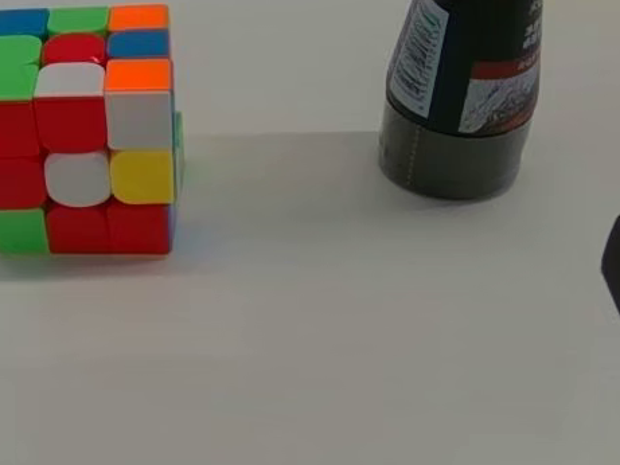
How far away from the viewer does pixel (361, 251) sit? 269 mm
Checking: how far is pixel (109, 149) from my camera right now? 241 mm
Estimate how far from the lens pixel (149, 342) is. 235 mm
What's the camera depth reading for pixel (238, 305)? 248 mm
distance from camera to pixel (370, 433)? 215 mm
